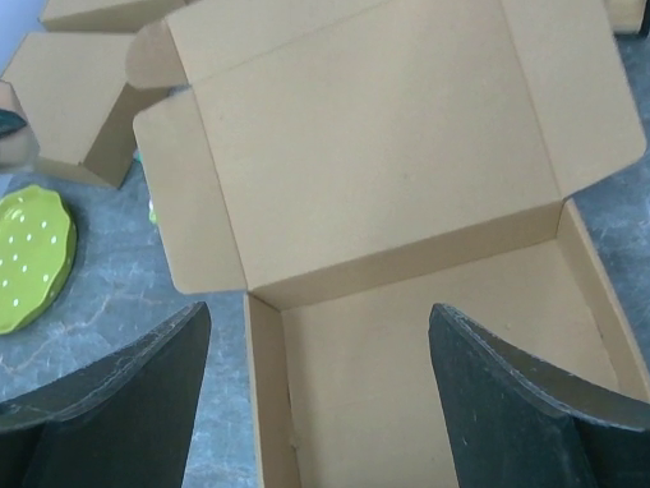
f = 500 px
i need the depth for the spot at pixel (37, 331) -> 575 mm
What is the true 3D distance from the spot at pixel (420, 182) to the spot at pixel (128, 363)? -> 303 mm
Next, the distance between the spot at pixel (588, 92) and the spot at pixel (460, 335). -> 279 mm
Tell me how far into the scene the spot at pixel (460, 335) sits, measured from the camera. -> 118 mm
